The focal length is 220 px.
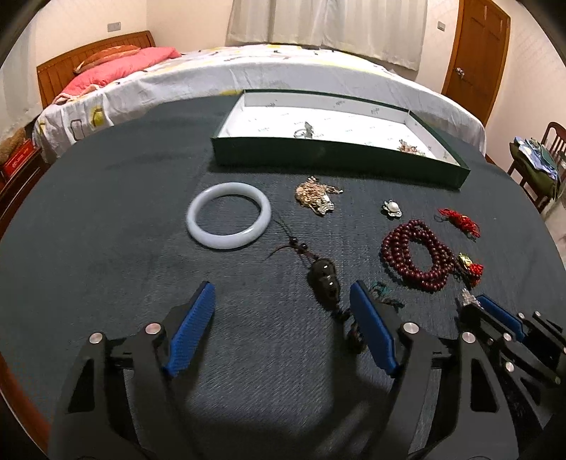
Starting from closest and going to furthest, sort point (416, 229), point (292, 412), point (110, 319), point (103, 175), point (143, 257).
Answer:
1. point (292, 412)
2. point (110, 319)
3. point (143, 257)
4. point (416, 229)
5. point (103, 175)

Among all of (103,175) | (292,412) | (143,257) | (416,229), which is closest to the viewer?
(292,412)

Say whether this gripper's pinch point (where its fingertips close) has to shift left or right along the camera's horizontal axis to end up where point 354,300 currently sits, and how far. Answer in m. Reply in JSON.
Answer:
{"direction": "right", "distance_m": 0.038}

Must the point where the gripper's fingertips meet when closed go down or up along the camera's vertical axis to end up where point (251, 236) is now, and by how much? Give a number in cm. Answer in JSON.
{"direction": "up", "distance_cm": 2.9}

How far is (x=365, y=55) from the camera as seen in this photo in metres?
1.271

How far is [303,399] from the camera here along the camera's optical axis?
9.2cm

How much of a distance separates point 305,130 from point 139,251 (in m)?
0.254

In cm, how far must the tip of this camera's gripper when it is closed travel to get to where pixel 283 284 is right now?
0.9

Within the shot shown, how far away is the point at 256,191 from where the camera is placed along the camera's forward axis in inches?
7.21

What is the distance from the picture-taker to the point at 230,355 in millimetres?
107

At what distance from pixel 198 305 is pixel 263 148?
161mm

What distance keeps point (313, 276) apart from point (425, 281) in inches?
3.48

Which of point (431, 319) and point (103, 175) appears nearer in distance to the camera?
point (431, 319)

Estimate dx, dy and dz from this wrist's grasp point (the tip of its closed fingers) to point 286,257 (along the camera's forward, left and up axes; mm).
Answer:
(22, -3, 14)

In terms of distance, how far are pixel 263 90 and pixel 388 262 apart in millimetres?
344

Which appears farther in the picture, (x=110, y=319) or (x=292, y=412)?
(x=110, y=319)

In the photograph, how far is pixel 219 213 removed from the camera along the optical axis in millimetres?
176

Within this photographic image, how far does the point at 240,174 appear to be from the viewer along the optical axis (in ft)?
0.695

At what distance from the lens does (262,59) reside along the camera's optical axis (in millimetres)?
473

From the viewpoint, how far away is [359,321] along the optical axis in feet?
0.312

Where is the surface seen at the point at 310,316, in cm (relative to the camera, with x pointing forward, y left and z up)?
(12.6, -1.6, -5.4)

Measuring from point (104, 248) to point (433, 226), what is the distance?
31.1 centimetres

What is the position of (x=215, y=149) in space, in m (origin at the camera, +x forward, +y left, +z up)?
(0.203, 0.069, 0.080)

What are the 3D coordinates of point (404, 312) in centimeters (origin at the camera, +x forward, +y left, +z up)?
(12.7, -8.4, -5.8)

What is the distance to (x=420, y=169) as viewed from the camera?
21.4 cm

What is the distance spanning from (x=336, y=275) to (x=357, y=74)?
0.547 meters

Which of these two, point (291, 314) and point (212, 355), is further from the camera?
point (291, 314)
